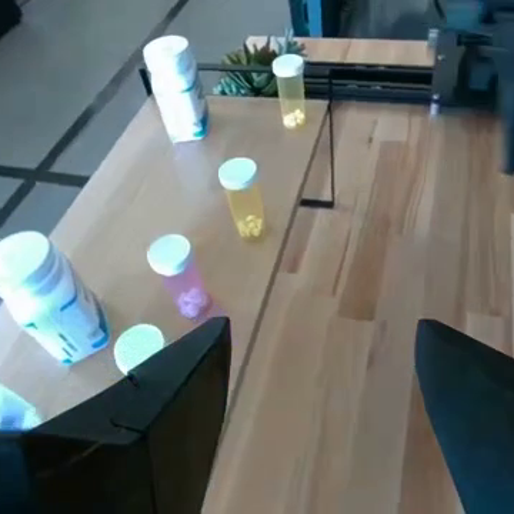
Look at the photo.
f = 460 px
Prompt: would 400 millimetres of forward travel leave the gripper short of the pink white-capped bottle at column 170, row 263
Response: Nope

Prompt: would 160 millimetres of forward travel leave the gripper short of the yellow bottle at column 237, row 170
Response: Yep

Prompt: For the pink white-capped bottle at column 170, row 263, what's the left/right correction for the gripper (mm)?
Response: left 82

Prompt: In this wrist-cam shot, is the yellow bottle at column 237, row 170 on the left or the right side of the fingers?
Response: left

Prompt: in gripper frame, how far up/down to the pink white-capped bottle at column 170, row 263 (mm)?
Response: down 40

